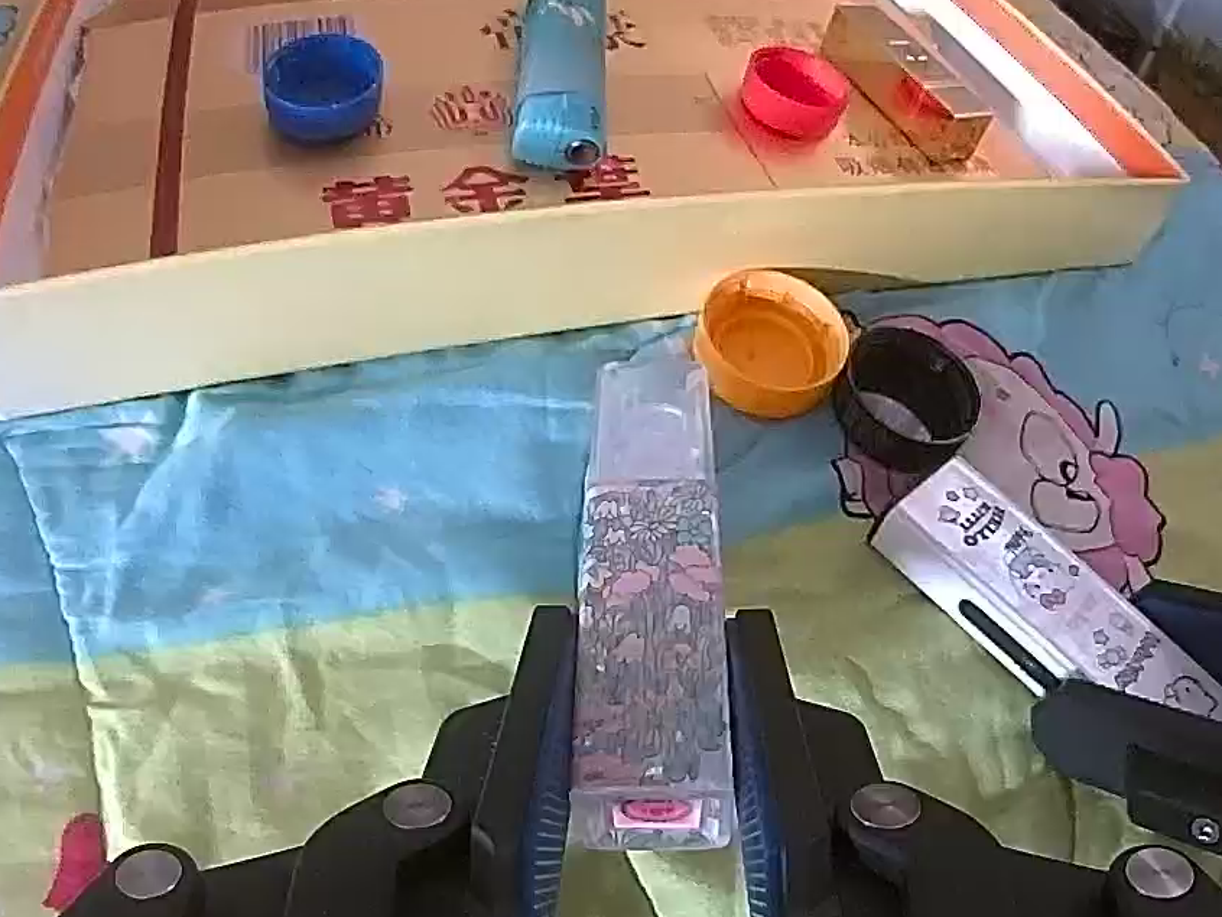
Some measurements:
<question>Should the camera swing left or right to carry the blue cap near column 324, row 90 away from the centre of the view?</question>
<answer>Right.</answer>
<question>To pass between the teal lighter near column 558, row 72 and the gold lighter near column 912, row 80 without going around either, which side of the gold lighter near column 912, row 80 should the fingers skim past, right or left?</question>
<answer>Left.</answer>
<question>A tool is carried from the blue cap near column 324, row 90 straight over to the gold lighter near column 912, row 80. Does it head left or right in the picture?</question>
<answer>Right.</answer>
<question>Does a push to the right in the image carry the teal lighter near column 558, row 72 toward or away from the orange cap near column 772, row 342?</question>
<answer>Toward.</answer>
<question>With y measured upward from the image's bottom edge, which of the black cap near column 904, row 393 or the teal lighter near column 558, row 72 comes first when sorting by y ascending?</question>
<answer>The black cap.</answer>
